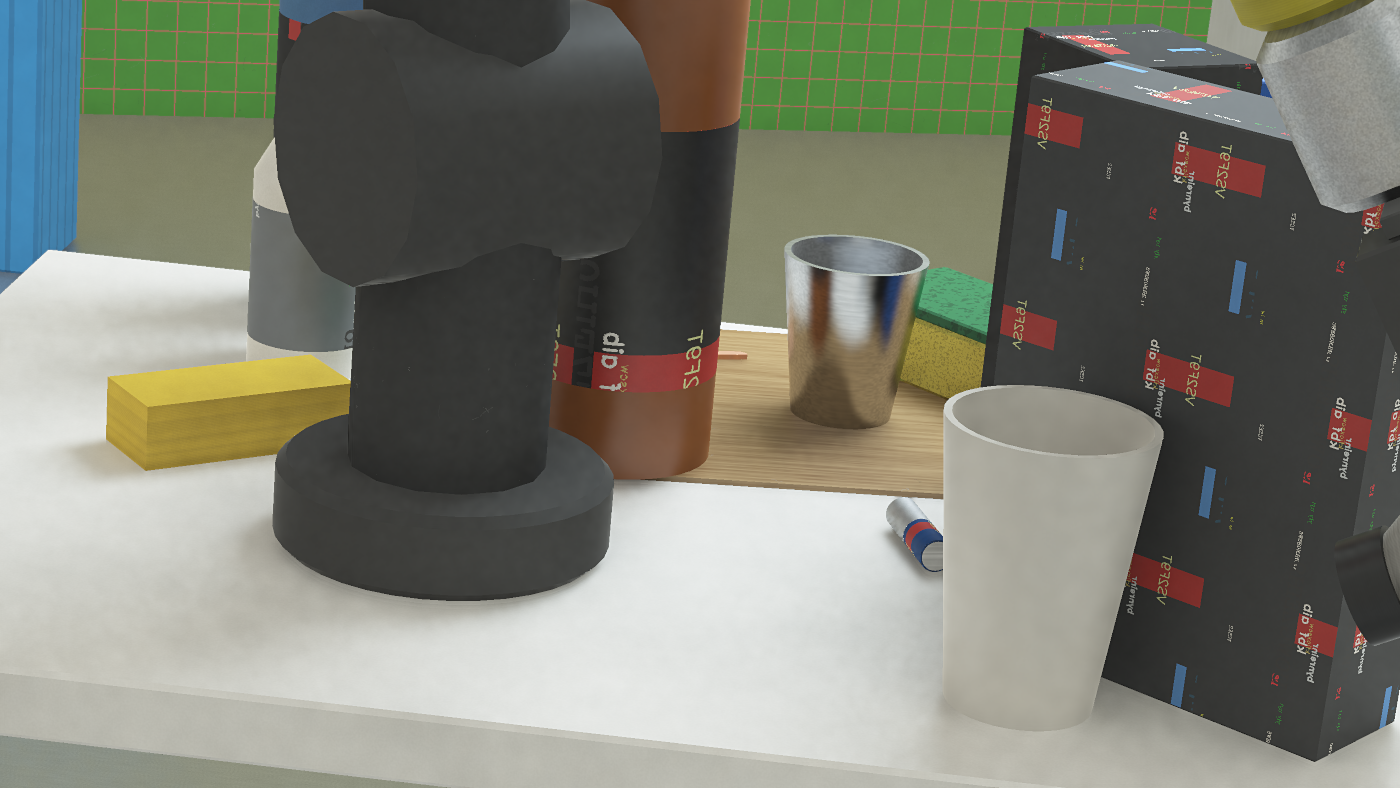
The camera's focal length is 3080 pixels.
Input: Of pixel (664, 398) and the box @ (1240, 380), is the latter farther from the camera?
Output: No
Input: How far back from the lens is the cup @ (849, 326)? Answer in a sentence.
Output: The cup @ (849, 326) appears at a camera distance of 4.6ft.
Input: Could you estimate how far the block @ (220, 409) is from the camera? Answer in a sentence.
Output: From the viewpoint of this photo, the block @ (220, 409) is 4.3ft away.
